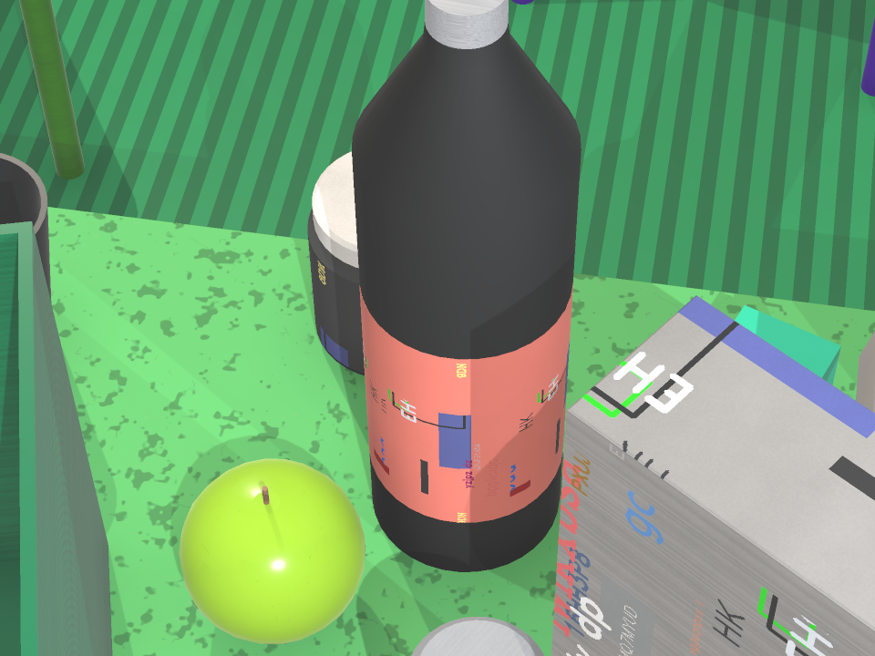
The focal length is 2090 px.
- Please tell me the depth of the bottle near [466, 290] as seen from the camera. Answer in a sentence.
- Its depth is about 798 mm.
- How far is the surface at [271, 521] away from the surface at [344, 199]? Tell me briefly.
- Straight line: 170 mm.
- i need the depth for the surface at [344, 199]
Tell me briefly.
- Roughly 970 mm.
- From the camera's point of view, is the surface at [858, 210] more than 800 mm away? Return a boolean.
- true
- Estimate depth: the surface at [547, 71]. Tell me briefly.
- Somewhere near 2129 mm.
- Let me know the depth of the surface at [365, 473]. Tell me briefly.
- About 986 mm from the camera.
- Less than 2000 mm from the camera: is that where the surface at [499, 519] is? Return a boolean.
- true
